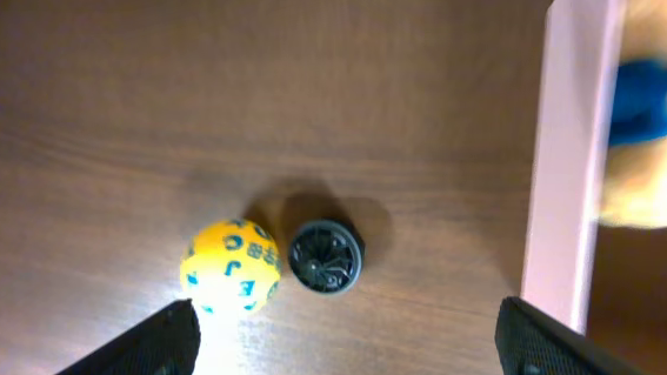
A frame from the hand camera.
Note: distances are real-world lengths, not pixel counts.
[request] Calculate the distance from the spot at pixel (232, 266) to the spot at pixel (446, 141).
[reply] The segment joining the spot at pixel (232, 266) and the spot at pixel (446, 141) has a length of 0.156 m.
[request] How far apart, point to point, are the spot at pixel (132, 202) and the spot at pixel (652, 320)?
[reply] Measured in 3D, the distance from the spot at pixel (132, 202) to the spot at pixel (652, 320) is 0.384 m.
[request] Length of the straight line joining the spot at pixel (337, 207) and the spot at pixel (451, 320)?
[reply] Measured point to point, the spot at pixel (337, 207) and the spot at pixel (451, 320) are 0.110 m apart.
[request] How much distance separates the camera from the spot at pixel (478, 305)?
[reply] The spot at pixel (478, 305) sits 0.250 m from the camera.
[request] How far does the camera sit from the spot at pixel (337, 207)?
[reply] The estimated depth of the spot at pixel (337, 207) from the camera is 0.273 m.
